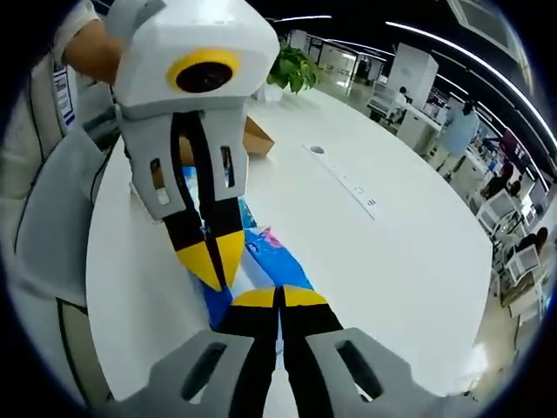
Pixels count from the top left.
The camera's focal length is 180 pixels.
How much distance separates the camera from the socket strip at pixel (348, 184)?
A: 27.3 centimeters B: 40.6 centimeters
B
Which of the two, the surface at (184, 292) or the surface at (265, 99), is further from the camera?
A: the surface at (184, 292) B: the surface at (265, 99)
B
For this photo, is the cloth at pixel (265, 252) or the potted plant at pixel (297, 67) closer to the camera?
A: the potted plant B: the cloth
B
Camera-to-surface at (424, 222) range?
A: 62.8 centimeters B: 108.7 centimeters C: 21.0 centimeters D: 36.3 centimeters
D
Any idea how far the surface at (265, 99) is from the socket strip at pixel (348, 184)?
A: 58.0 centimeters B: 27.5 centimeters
A
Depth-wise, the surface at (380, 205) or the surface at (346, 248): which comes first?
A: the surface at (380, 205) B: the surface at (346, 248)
B
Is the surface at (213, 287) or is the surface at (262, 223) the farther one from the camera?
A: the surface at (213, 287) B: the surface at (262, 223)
B
